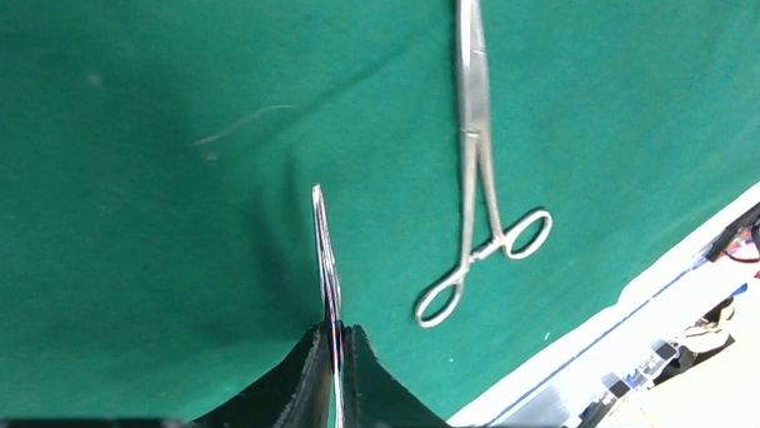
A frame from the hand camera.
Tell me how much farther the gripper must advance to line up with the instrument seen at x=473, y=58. 3.1 cm.
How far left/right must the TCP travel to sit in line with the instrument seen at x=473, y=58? Right 3.2 cm.
